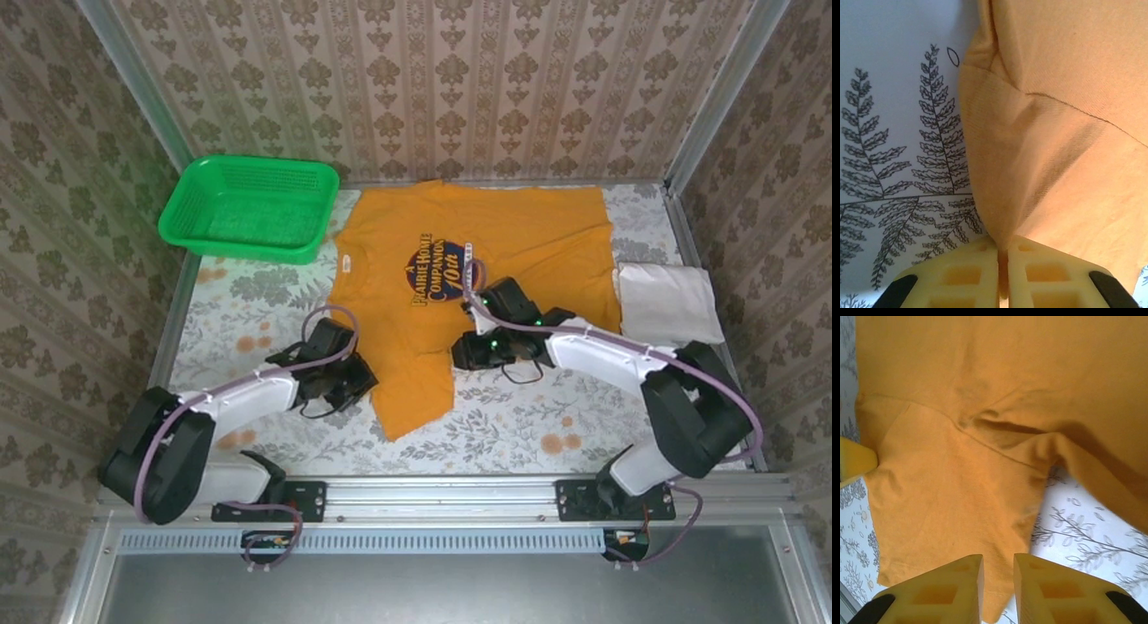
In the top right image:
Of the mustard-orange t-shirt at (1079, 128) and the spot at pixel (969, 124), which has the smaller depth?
the spot at pixel (969, 124)
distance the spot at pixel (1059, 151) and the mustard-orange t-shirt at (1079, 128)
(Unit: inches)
roughly 0.5 inches
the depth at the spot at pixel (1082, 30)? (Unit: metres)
roughly 0.079 metres
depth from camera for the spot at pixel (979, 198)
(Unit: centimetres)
roughly 8.4 centimetres
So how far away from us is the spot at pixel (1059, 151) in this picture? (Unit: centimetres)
roughly 9.5 centimetres
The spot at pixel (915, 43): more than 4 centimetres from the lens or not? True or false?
true
